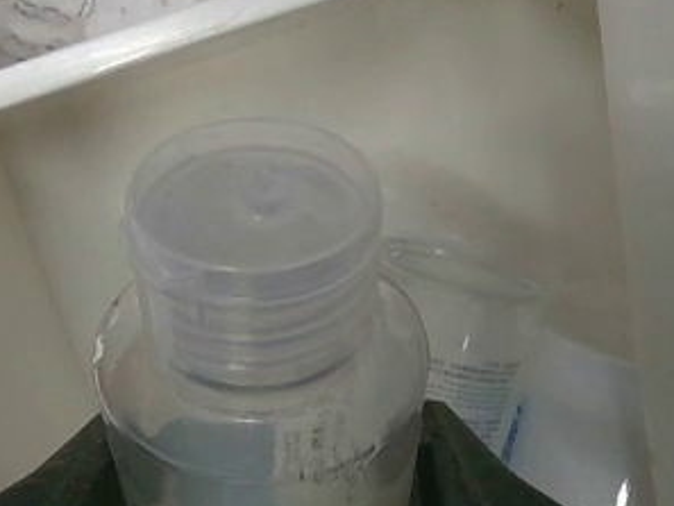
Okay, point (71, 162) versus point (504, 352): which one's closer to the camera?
The closer one is point (504, 352).
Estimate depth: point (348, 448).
Close to 3.8 inches.
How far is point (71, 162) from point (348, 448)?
roughly 5.3 inches
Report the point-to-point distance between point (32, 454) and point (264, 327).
4.1 inches
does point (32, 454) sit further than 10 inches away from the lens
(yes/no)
No
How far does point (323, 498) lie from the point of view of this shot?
Its depth is about 3.8 inches.
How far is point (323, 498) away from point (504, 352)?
That's roughly 3.5 inches.
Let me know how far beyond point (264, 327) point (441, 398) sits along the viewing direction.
About 3.6 inches further away.
